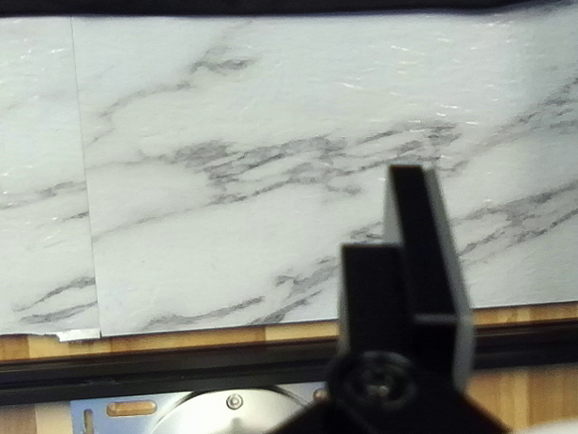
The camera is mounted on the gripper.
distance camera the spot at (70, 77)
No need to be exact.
53 cm
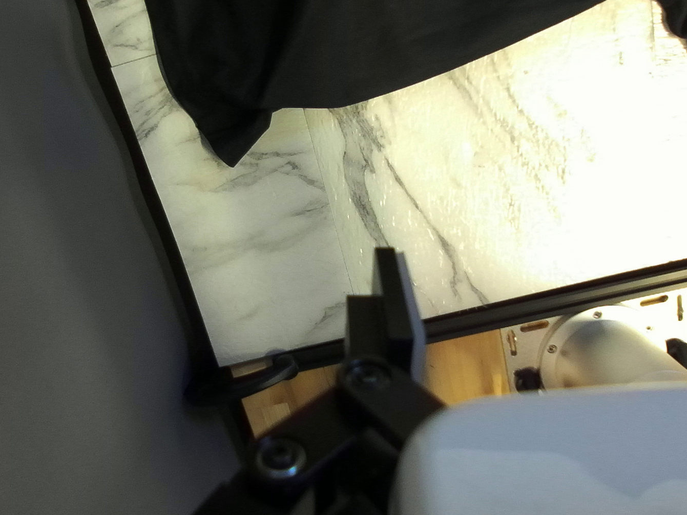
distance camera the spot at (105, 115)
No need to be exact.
50 cm
